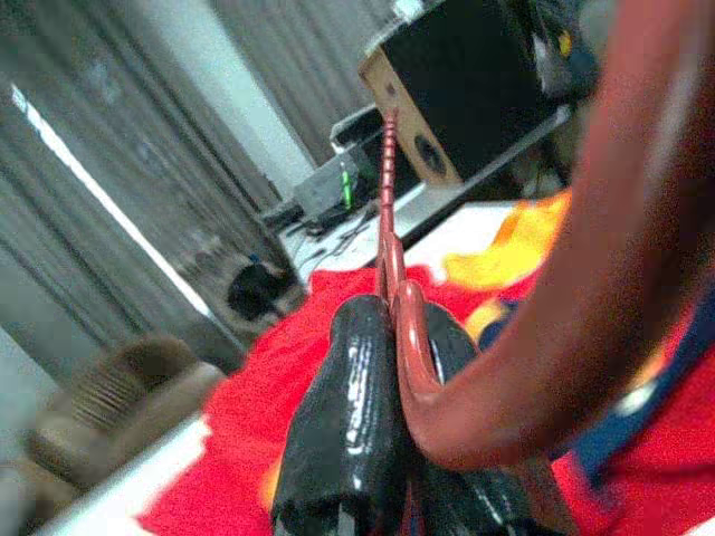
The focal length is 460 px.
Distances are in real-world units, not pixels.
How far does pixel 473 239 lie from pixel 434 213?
287mm

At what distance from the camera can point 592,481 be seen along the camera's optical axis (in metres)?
0.215

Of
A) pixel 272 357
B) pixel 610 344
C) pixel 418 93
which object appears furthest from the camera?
pixel 418 93

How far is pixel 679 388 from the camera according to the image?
0.212 meters

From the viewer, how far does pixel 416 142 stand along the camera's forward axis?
3.547 feet

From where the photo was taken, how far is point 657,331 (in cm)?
5.7

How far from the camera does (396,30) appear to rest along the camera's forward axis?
3.036ft

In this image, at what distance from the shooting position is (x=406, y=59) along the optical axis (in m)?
0.937

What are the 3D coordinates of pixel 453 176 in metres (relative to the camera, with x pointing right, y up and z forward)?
(0.210, 0.206, 1.024)

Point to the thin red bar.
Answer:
(390, 190)

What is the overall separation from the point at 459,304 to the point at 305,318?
0.193 metres

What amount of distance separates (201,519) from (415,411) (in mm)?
404

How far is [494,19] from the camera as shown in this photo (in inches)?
37.86

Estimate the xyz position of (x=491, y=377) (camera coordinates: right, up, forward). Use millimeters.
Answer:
(19, -16, 65)

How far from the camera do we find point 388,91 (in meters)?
1.034

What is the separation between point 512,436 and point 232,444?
40.8 centimetres

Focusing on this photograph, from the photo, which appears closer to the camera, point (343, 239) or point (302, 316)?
point (302, 316)

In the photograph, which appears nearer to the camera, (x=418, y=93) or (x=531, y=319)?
(x=531, y=319)
